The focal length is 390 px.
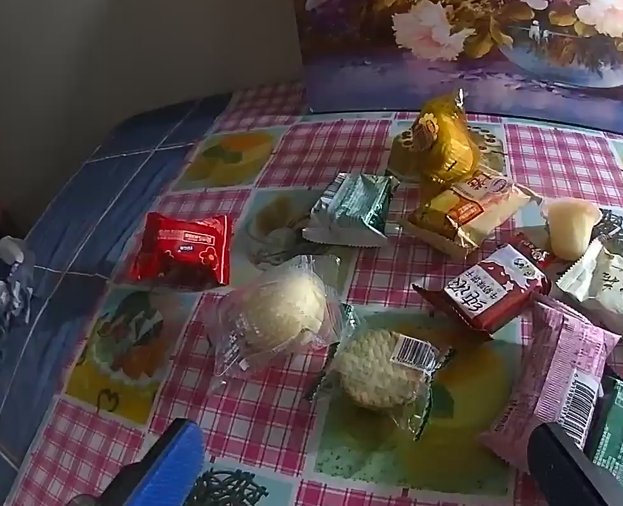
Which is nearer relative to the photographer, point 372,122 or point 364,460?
point 364,460

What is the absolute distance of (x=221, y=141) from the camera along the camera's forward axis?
0.484 m

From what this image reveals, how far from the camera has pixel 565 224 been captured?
0.235m

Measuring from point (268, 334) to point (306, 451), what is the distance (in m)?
0.074

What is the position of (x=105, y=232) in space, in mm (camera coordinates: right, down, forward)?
(-251, -32, 428)

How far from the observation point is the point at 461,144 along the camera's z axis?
1.001 ft

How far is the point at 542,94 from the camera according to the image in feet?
1.153

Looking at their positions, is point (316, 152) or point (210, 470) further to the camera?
point (316, 152)

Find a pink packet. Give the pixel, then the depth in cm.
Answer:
[553,380], 16.3 cm

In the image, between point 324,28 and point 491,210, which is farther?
point 324,28

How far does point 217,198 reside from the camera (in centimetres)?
39.8

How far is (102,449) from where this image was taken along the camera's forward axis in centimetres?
24.1

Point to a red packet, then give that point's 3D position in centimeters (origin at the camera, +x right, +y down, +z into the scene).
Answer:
(182, 250), at (-10.4, -0.4, 30.4)

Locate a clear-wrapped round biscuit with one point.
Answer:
(379, 376)

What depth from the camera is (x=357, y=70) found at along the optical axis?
418mm

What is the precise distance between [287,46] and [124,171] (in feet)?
0.964

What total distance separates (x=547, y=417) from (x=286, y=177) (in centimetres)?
31.5

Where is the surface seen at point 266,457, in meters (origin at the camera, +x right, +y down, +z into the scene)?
(-0.031, 0.123, 0.213)

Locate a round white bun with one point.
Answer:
(275,315)

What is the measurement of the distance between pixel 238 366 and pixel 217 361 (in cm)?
1.4

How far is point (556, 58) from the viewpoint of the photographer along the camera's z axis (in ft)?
1.054
